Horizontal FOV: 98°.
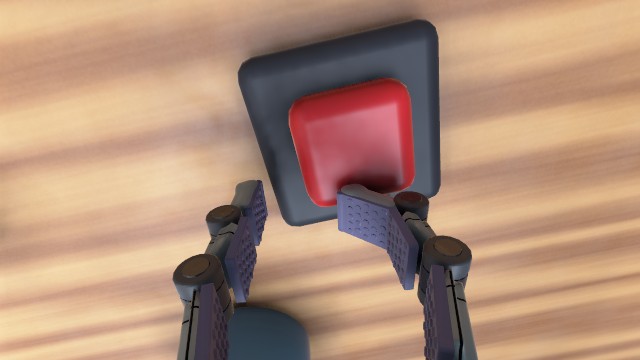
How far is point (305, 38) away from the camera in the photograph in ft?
0.472

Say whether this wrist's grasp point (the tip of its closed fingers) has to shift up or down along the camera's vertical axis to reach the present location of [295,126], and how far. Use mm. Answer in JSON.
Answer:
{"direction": "up", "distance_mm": 39}

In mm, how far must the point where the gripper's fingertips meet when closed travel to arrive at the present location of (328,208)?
27

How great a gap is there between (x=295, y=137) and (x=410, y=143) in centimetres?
5.4

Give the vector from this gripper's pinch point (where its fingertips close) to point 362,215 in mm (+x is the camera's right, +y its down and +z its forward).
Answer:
(23, 1, -12)

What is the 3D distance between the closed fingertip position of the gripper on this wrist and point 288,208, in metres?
0.028

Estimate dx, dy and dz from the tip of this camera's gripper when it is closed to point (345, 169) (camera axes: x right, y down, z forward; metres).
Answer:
(0.016, -0.020, -0.005)

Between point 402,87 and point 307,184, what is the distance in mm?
63

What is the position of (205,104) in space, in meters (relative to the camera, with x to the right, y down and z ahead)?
(-0.063, -0.042, 0.155)

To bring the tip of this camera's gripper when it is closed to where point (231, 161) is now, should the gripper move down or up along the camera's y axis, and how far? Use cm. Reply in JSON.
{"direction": "up", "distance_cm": 2.6}

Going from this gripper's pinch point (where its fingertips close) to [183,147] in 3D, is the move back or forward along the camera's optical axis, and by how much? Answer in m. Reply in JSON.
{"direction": "forward", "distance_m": 0.026}

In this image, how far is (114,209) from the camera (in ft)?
0.591

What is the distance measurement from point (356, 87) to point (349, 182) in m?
0.044

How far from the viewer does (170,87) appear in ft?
0.492

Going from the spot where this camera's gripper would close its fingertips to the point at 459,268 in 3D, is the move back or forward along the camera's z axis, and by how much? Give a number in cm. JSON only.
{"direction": "back", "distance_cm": 5.3}

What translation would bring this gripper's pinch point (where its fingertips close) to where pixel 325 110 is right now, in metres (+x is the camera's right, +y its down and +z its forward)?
(0.006, -0.045, -0.017)

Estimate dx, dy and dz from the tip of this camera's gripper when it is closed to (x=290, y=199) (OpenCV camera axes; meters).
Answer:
(-0.013, -0.004, 0.021)

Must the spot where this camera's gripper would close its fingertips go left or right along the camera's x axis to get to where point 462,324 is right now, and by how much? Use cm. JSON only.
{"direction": "right", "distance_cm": 4.2}

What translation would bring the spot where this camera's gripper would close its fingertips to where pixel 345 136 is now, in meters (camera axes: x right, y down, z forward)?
(0.015, -0.035, -0.012)

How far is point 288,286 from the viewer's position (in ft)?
0.721
